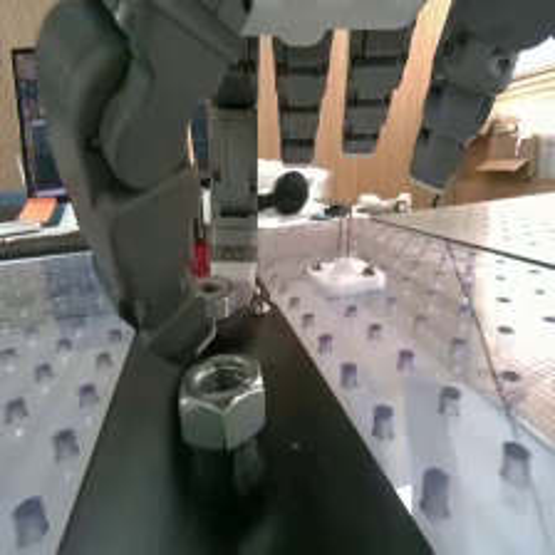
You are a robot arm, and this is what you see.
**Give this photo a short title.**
Robot hand above metal hardware

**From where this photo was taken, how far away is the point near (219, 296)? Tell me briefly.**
Maybe 13.9 cm.

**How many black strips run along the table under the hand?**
One

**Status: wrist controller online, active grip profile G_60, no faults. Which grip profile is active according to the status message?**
The active grip profile is G_60.

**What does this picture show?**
A grey robotic hand reaches over a black strip with shiny metal hardware on it, on a table covered by a clear sheet with holes, with a wood-toned wall behind.

